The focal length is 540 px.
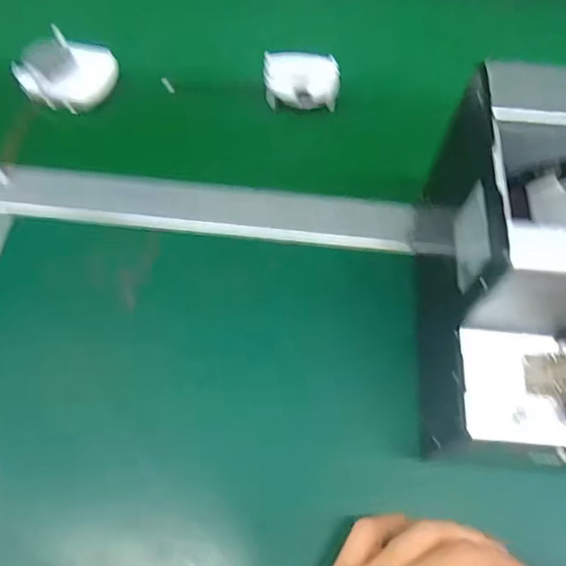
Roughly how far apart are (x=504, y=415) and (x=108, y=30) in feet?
6.197

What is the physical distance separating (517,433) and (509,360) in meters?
0.037

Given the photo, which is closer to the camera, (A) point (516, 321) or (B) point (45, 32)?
(A) point (516, 321)

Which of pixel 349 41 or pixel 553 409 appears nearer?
pixel 553 409

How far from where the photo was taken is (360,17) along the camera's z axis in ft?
2.851

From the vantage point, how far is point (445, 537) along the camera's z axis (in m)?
0.252

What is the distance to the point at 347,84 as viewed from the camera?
923 millimetres

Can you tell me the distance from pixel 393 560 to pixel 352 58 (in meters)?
0.818

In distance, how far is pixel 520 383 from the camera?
26.8 centimetres

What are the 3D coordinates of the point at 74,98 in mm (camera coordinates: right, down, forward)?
(-178, -158, 459)

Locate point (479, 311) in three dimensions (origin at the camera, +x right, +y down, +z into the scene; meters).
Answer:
(0.110, 0.016, 0.300)

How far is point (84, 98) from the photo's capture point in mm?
460

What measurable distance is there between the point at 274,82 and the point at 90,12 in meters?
1.611

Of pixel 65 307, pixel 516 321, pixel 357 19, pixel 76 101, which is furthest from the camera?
pixel 357 19

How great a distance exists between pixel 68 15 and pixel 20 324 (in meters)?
1.707

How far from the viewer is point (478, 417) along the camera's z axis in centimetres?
25.7

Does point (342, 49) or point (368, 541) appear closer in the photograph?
point (368, 541)

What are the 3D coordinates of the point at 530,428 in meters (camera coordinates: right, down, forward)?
(0.119, 0.070, 0.257)

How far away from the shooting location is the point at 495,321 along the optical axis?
29.7 cm

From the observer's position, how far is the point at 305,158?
32.03 inches

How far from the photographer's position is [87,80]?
463 millimetres

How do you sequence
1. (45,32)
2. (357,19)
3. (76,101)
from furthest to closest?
1. (45,32)
2. (357,19)
3. (76,101)
